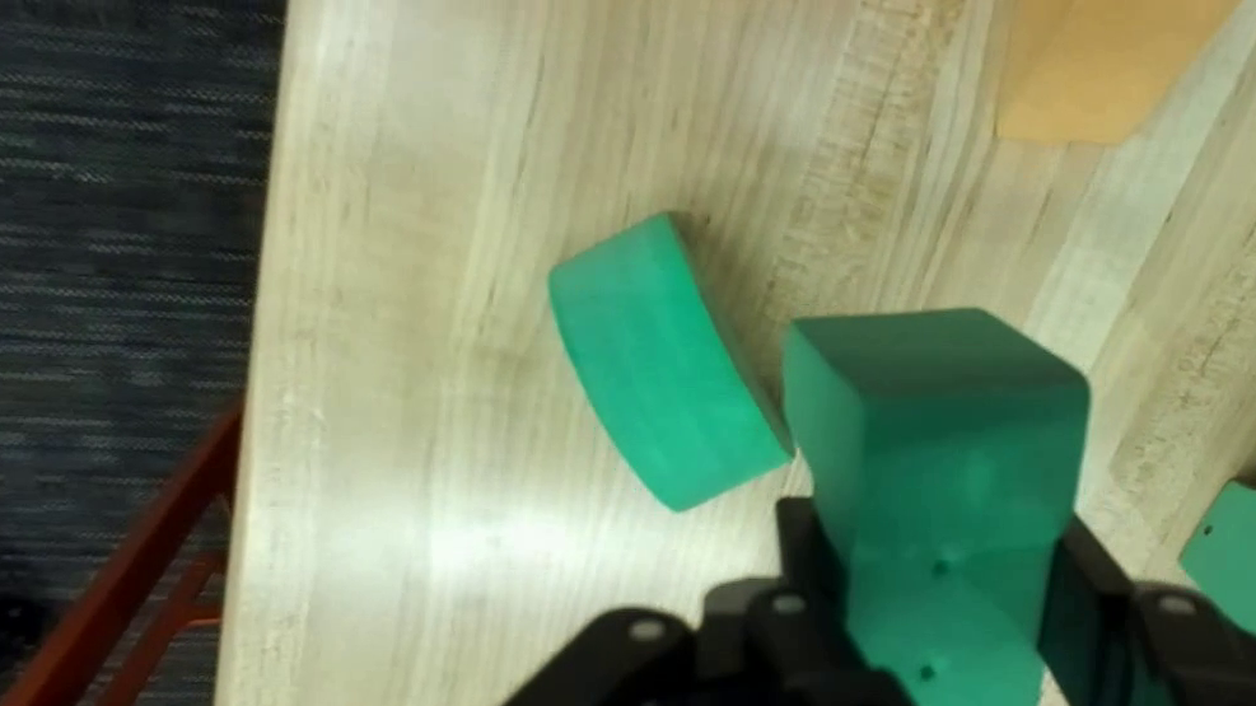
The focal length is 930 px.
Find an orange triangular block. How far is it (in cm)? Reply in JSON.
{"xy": [1097, 70], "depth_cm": 22.8}
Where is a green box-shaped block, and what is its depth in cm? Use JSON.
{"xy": [963, 444], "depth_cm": 13.6}
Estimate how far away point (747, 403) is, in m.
0.237
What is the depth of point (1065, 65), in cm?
22.6
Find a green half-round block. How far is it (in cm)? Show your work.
Position in the image: (671, 363)
Edge pixels: (596, 243), (727, 491)
Size in pixels = sqrt((727 - 596)^2 + (491 - 243)^2) = 280 px
Actual size ≈ 7.4 cm
Distance = focal length * actual size / size in pixels = 930 * 7.4 / 280 = 24.6 cm
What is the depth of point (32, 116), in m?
1.007
